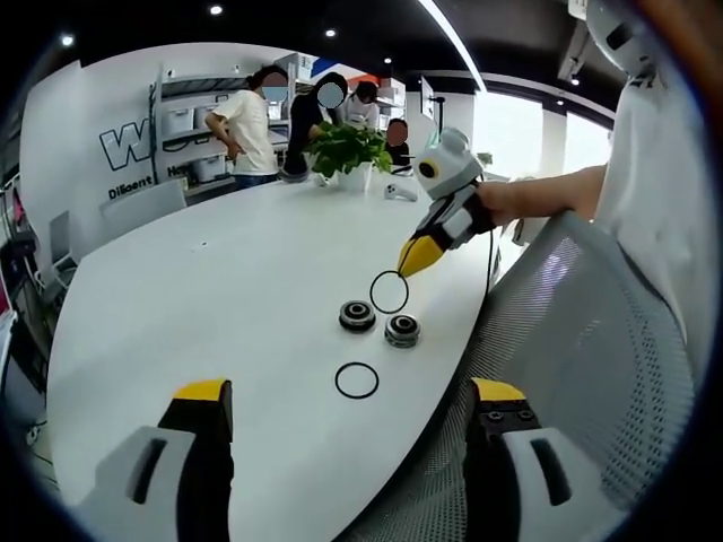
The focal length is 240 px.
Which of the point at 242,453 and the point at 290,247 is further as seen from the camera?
the point at 290,247

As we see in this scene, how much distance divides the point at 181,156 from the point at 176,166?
0.403ft

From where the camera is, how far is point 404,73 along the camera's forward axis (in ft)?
12.575

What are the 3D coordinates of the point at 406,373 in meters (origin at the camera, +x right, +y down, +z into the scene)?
(0.052, 0.102, 0.231)

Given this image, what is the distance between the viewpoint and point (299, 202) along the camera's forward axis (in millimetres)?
810

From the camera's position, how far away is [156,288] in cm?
34.5

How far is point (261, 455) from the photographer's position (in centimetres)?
14.7

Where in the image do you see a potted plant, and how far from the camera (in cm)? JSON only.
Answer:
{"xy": [351, 148], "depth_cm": 82.5}

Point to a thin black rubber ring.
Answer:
(373, 290)

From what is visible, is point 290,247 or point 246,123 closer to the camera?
point 290,247

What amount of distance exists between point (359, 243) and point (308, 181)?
88.2 cm

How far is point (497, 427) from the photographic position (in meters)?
0.061

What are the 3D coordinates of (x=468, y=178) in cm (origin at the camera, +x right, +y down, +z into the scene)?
(13.0, -11.3, 24.1)

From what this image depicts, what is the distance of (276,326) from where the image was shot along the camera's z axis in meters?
0.287

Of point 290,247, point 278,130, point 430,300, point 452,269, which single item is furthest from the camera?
point 278,130

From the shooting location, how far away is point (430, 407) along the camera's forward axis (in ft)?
0.639

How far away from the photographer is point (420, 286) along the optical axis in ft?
1.209

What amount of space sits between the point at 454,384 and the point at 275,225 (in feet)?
1.854

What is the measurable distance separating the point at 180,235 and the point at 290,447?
2.289 ft
